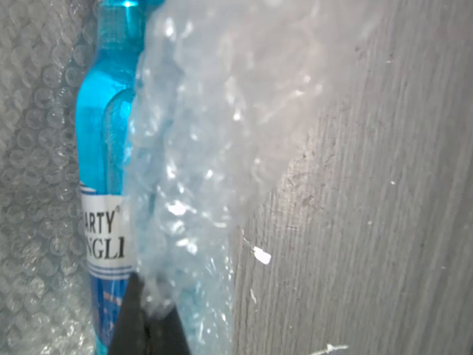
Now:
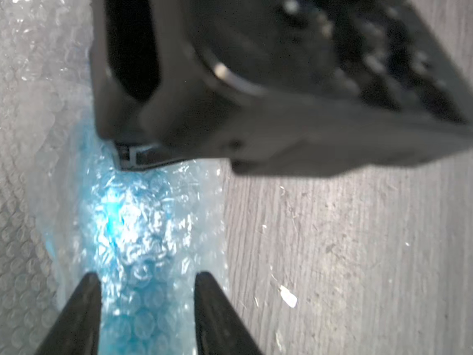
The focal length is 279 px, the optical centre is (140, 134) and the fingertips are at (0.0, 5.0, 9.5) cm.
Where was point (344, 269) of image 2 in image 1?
[321, 220]
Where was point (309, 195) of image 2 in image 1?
[285, 147]
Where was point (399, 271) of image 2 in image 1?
[380, 211]
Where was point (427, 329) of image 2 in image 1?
[401, 259]
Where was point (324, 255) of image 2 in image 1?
[300, 210]
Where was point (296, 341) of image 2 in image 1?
[271, 291]
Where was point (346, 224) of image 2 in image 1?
[326, 173]
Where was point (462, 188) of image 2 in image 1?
[466, 109]
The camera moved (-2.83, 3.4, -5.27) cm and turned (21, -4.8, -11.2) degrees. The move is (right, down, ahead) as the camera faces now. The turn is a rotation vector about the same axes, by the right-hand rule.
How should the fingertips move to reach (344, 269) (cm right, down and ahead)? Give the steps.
In image 1: (321, 220)
Lens distortion: small
Corrected for the turn = (321, 220) rotated by (-21, 4.8, 11.2) degrees = (370, 417)
Parallax in y = 417 - 269 = 148 px
Pixels from centre = 417 - 134 = 283 px
Depth = (focal length * move down - pixels from centre * move ahead) / parallax = (279 * 3.4 - 283 * (-5.27)) / 148 = (948.6 - (-1491.41)) / 148 = 2440.01 / 148 = 16.5 cm
Right of the camera: about 12.0 cm
Down from the camera: about 7.5 cm
Offset = (right, down, depth) - fingertips = (12.0, 7.5, 16.5) - (0.0, 5.0, 9.5) = (12.0, 2.5, 7.0) cm
Between the fingers? no
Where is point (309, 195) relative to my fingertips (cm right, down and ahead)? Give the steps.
In image 1: (285, 147)
Lens distortion: small
Corrected for the turn = (285, 147) rotated by (-21, 4.8, 11.2) degrees = (318, 296)
Parallax in y = 296 - 195 = 101 px
Pixels from centre = 296 - 134 = 162 px
Depth = (focal length * move down - pixels from centre * move ahead) / parallax = (279 * 3.4 - 162 * (-5.27)) / 101 = (948.6 - (-853.74)) / 101 = 1802.34 / 101 = 17.8 cm
Right of the camera: about 10.8 cm
Down from the camera: about 3.7 cm
Offset = (right, down, depth) - fingertips = (10.8, 3.7, 17.8) - (0.0, 5.0, 9.5) = (10.8, -1.3, 8.3) cm
Between the fingers? no
